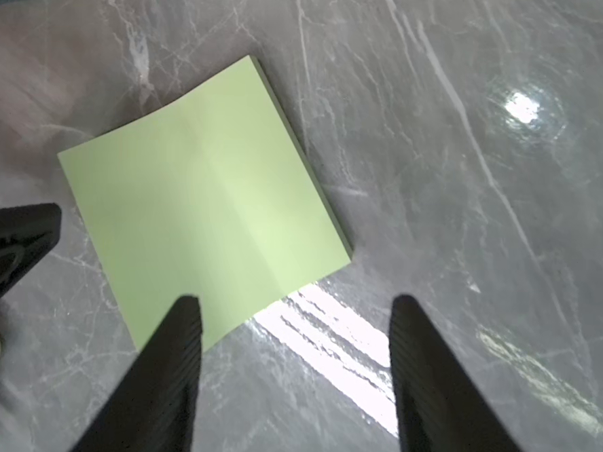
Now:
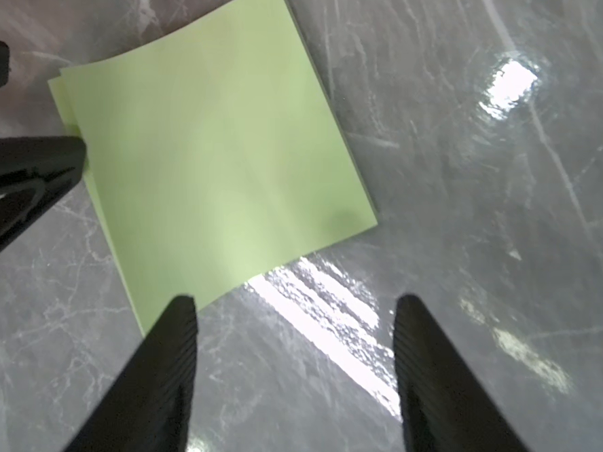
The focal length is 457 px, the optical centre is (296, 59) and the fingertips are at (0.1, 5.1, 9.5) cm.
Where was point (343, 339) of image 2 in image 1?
[329, 370]
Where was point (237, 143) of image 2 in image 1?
[227, 198]
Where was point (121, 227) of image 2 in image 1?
[124, 280]
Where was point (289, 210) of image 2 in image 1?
[273, 257]
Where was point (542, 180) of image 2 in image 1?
[493, 219]
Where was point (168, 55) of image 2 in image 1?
[159, 125]
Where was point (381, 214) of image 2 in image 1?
[355, 256]
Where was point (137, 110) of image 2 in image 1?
[133, 175]
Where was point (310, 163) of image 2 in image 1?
[289, 214]
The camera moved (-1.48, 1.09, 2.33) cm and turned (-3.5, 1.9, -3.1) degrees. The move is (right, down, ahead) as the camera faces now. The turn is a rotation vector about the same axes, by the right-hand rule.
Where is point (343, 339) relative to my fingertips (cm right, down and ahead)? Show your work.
Match in image 1: (329, 370)
Lens distortion: small
Corrected for the turn = (329, 370) rotated by (3.5, -1.9, 3.1) degrees = (297, 331)
Parallax in x = 297 − 343 = -46 px
Pixels from centre = 297 − 296 = 1 px
Depth = (focal length × move right − pixels from centre × move ahead) / parallax = (457 × (-1.48) − 1 × 2.33) / (-46) = (-676.36 − 2.33) / (-46) = -678.69 / (-46) = 14.8 cm
Right of the camera ≈ 1.5 cm
Down from the camera ≈ 8.5 cm
From the fingertips = (right, down, depth) − fingertips = (1.5, 8.5, 14.8) − (0.1, 5.1, 9.5) = (1.4, 3.4, 5.3) cm
Between the fingers? no
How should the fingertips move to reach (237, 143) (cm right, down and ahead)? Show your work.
Match in image 1: (227, 198)
Lens distortion: small
Corrected for the turn = (227, 198) rotated by (3.5, -1.9, 3.1) degrees = (206, 164)
Parallax in x = 206 − 237 = -31 px
Pixels from centre = 206 − 296 = -90 px
Depth = (focal length × move right − pixels from centre × move ahead) / parallax = (457 × (-1.48) − (-90) × 2.33) / (-31) = (-676.36 − (-209.7)) / (-31) = -466.66 / (-31) = 15.1 cm
Right of the camera ≈ -1.9 cm
Down from the camera ≈ 2.6 cm
From the fingertips = (right, down, depth) − fingertips = (-1.9, 2.6, 15.1) − (0.1, 5.1, 9.5) = (-2.0, -2.5, 5.6) cm
Between the fingers? no
